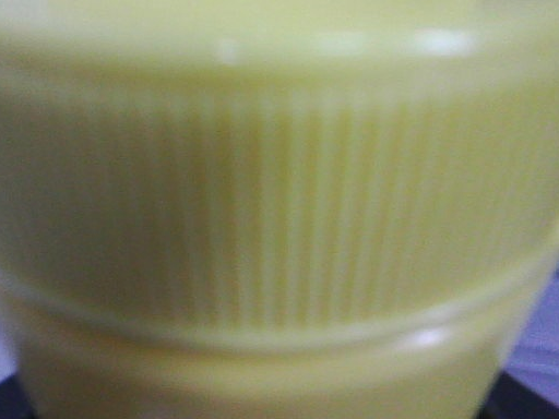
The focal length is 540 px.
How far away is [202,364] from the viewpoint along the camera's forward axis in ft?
0.285

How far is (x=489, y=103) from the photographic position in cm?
9.9

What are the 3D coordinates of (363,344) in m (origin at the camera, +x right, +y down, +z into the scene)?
(0.011, 0.017, 0.071)

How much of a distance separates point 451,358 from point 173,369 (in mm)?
36

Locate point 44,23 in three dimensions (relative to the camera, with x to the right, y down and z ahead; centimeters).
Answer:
(-4.0, -3.2, 9.0)

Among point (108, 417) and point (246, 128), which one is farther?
point (246, 128)

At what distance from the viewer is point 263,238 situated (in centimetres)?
6.9

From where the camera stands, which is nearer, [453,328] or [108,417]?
[108,417]

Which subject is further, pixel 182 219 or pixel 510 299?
pixel 510 299

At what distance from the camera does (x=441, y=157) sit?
8.6 centimetres

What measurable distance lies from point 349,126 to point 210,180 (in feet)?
0.073

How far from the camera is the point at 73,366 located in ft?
0.197

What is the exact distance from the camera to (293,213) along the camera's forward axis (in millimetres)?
70

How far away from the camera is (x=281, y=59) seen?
8.2cm

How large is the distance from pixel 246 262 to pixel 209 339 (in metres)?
0.011

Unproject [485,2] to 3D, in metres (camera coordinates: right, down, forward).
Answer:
(0.047, -0.047, 0.125)

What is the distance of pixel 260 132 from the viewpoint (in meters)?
0.073

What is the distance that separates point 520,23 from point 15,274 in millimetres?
117

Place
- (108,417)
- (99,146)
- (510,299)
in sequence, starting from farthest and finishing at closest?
1. (510,299)
2. (99,146)
3. (108,417)

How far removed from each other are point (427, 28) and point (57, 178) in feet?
0.238

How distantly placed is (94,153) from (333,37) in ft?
0.147

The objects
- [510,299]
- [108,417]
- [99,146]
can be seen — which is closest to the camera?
[108,417]

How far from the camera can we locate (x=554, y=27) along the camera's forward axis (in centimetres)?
13.3
